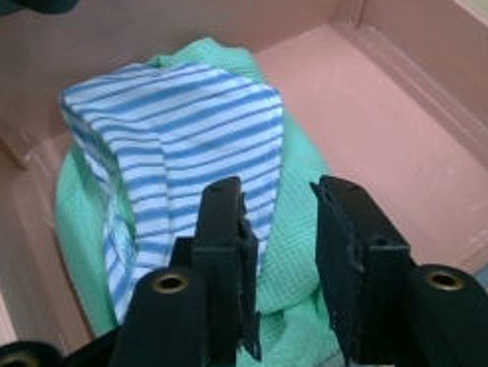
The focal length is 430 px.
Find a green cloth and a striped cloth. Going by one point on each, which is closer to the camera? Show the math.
Green cloth: at (298, 336), depth ≈ 16.2 cm
Striped cloth: at (175, 127), depth ≈ 21.5 cm
Depths: 16.2 < 21.5
Answer: green cloth
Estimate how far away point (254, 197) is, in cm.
19.8
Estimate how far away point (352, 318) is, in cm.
7.6
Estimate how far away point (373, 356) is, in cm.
7.7
